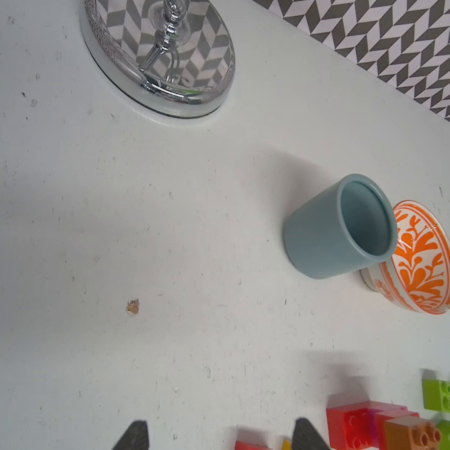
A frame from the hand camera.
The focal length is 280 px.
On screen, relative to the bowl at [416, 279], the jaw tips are lower.
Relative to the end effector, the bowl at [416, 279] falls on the right.
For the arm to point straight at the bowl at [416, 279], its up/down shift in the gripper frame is 3in down.
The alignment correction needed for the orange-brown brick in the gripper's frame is 6in right and 4in down.
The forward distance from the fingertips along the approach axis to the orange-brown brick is 3in.
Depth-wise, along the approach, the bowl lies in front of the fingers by 9in.
